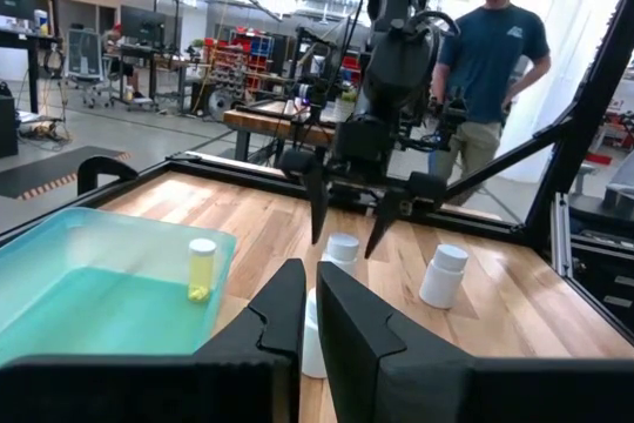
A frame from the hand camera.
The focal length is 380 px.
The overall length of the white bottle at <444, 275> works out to 3.1 in.
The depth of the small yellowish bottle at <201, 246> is 15.0 in.
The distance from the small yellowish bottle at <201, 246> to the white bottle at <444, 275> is 11.3 in.
